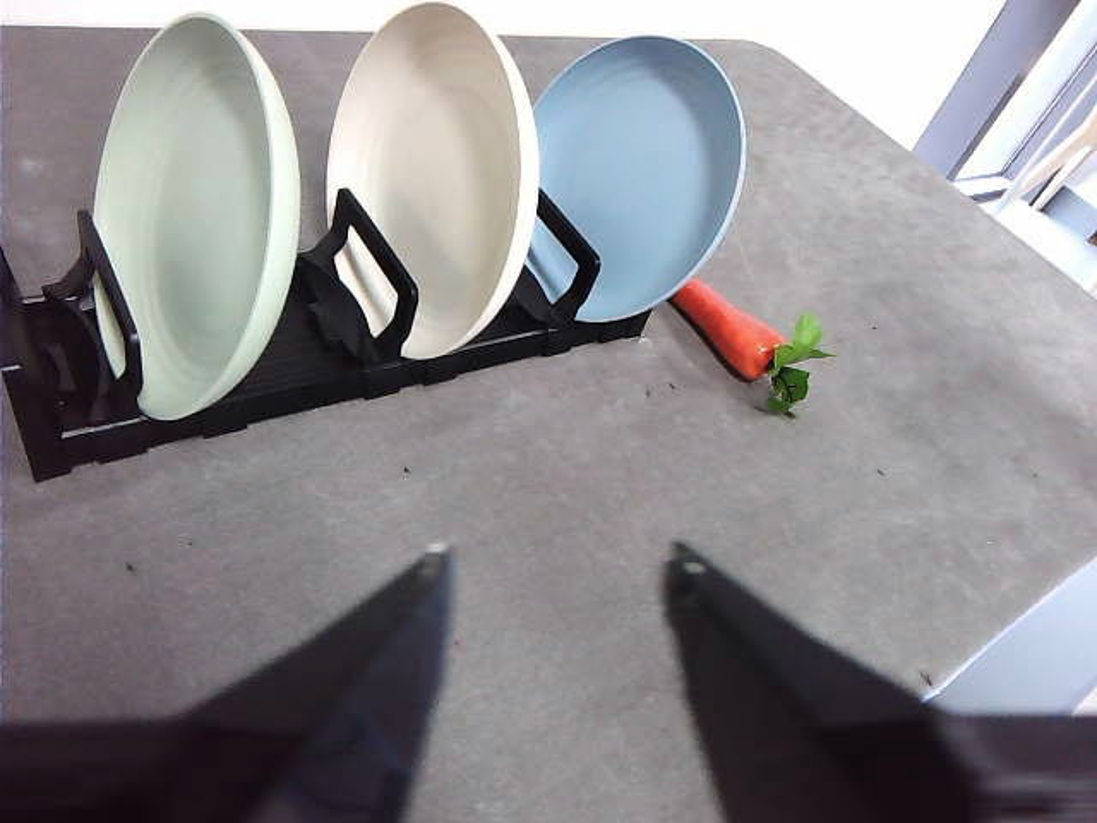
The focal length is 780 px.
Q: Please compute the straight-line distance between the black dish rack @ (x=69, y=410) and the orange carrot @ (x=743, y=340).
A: About 44.4 centimetres.
